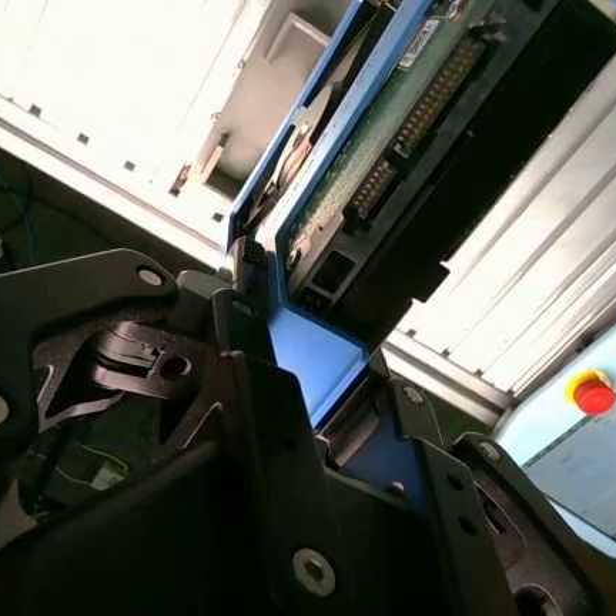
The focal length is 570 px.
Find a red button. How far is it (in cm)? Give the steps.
Pixel: (593, 395)
Edge pixels: (581, 384), (607, 410)
Size in the image = √((607 − 581)² + (410 − 384)²) = 37 px
True size ≈ 3.1 cm
Distance = focal length × true size / size in the image = 570 × 3.1 / 37 = 47.8 cm
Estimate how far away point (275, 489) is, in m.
0.075
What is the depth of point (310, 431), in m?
0.090
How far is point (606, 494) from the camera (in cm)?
53.8
